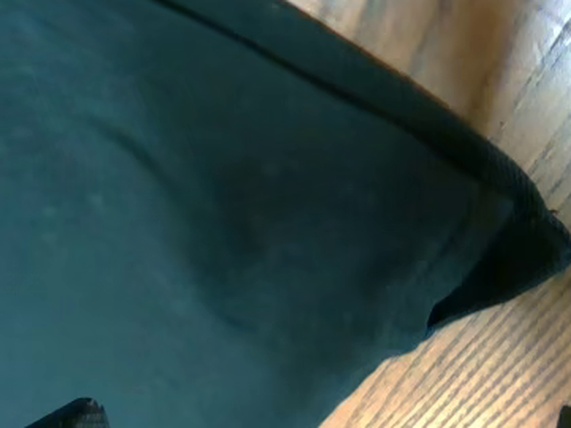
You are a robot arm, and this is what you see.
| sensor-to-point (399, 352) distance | 13.8 centimeters |
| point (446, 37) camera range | 8.8 centimeters |
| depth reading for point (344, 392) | 15.4 centimeters |
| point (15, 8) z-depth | 10.1 centimeters |
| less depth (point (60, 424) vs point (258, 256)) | point (60, 424) |
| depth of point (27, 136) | 11.9 centimeters |
